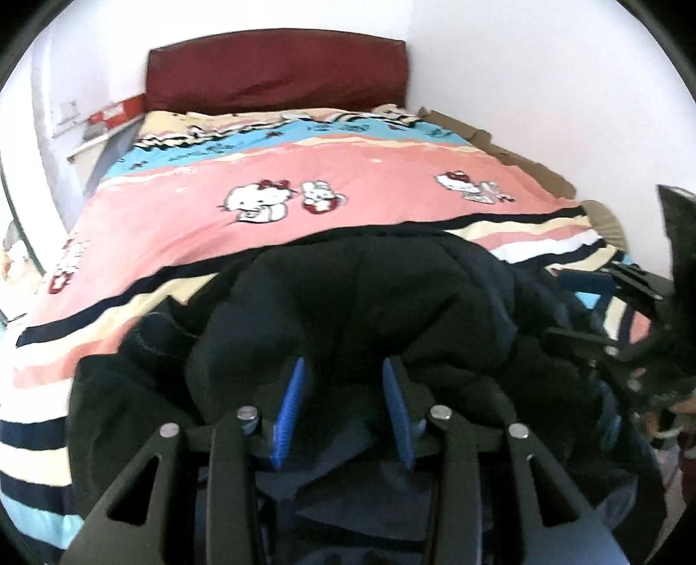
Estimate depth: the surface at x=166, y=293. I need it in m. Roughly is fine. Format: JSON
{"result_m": 0.29}
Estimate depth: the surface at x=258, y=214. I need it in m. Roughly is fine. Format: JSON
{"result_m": 0.44}
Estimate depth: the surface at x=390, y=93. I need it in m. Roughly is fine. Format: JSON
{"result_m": 1.24}
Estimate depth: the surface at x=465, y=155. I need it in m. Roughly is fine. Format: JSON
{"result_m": 0.85}
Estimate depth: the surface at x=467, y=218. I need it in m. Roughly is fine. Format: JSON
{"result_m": 0.52}
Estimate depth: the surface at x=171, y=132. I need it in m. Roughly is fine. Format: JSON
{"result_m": 0.82}
